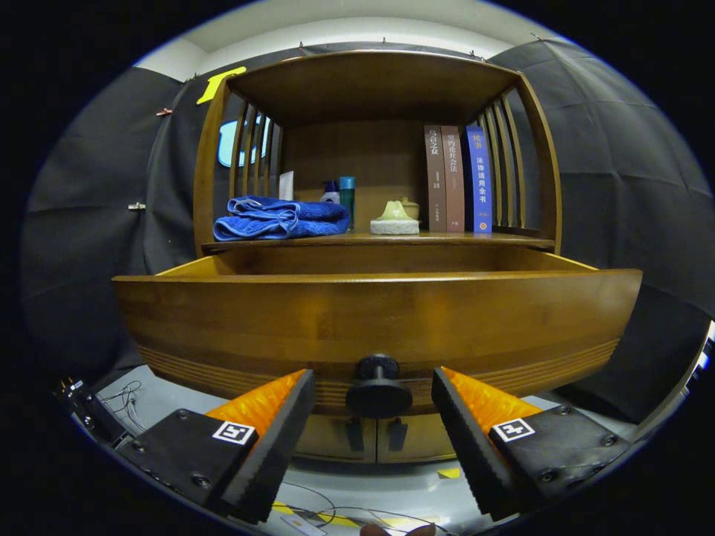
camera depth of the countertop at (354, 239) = 30.7 cm
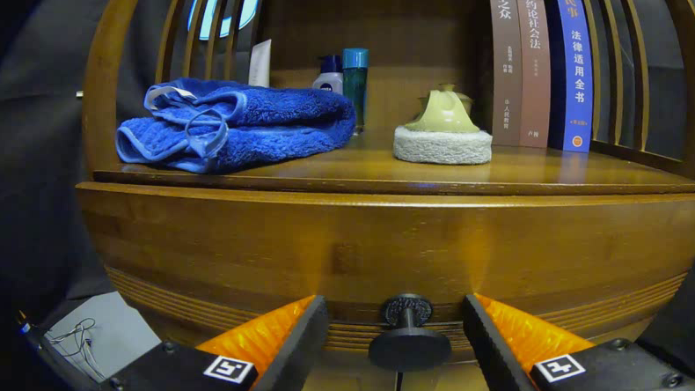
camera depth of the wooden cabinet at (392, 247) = 12.4 cm
